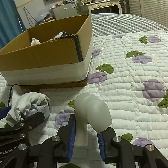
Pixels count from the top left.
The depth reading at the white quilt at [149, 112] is 14.6 cm.
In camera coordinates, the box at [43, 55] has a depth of 17.4 cm.
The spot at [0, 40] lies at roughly 157.2 cm from the camera.
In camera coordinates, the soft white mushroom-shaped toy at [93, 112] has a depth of 9.2 cm.
